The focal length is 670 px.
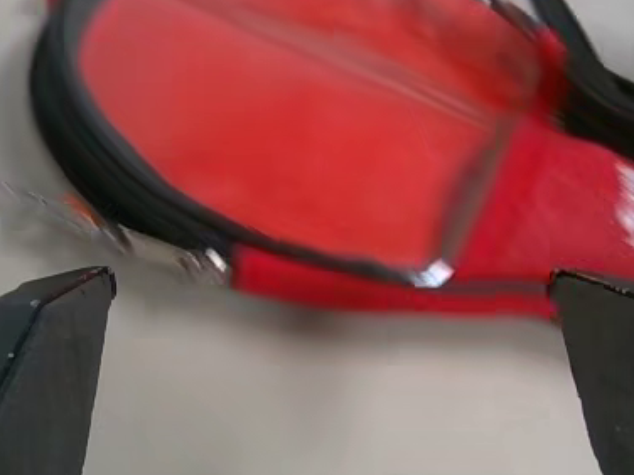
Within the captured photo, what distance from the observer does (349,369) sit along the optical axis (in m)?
0.16

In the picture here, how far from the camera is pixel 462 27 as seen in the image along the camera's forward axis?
212mm

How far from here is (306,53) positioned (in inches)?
7.71

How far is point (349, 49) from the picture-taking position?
0.20 metres

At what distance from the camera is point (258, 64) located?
0.19 m

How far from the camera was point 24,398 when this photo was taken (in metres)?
0.07

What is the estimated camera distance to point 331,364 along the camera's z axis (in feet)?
0.51

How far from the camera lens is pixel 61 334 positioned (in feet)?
0.25

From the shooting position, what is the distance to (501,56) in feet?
0.68
